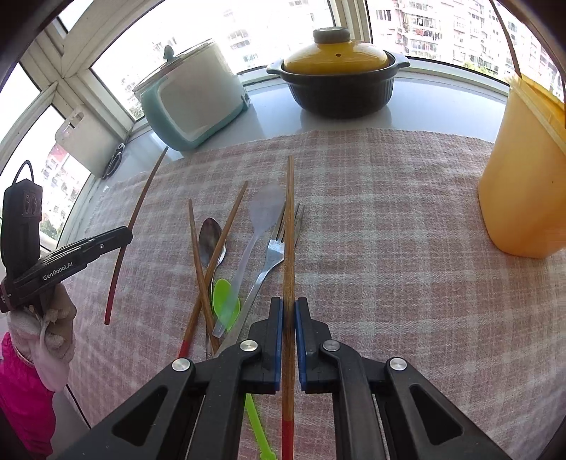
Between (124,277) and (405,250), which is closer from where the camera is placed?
(405,250)

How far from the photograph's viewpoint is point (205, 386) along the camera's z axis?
2.39 inches

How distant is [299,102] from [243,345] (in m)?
0.305

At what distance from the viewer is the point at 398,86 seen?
0.873 feet

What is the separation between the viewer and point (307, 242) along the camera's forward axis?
7.58 inches

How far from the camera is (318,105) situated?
9.41 inches

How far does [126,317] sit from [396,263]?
0.315 metres

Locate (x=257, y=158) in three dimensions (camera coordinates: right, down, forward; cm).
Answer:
(-3.4, -11.1, 25.7)

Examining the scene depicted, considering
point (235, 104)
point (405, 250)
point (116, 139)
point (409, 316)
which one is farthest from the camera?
point (116, 139)

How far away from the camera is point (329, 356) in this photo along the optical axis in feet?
0.236

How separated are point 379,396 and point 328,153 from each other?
0.234 m

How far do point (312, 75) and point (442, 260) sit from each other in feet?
0.755

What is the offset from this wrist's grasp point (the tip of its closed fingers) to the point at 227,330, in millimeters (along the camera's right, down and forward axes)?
(-51, 36, 45)

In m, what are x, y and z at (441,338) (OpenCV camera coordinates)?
(0.122, 0.072, 0.127)

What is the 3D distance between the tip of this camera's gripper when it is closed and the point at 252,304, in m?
0.060

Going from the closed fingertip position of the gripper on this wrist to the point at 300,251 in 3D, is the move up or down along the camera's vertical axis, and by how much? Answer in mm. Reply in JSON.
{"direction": "up", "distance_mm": 32}

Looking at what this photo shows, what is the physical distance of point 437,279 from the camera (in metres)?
0.146

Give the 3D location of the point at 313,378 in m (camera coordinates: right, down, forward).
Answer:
(0.010, 0.045, 0.065)

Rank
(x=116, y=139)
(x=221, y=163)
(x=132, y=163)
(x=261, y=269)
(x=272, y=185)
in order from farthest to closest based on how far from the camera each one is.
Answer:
(x=116, y=139), (x=132, y=163), (x=221, y=163), (x=272, y=185), (x=261, y=269)

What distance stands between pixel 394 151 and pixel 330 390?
0.783 feet

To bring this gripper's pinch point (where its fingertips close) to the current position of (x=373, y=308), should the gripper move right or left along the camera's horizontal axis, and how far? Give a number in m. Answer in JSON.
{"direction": "right", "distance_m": 0.068}

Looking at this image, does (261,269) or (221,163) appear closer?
(261,269)

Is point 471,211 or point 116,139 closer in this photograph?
point 471,211

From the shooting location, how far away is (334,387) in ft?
0.208

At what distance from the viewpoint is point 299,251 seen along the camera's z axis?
19.1 centimetres

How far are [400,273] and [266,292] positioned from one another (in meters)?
0.114

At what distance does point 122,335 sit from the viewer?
0.689 ft
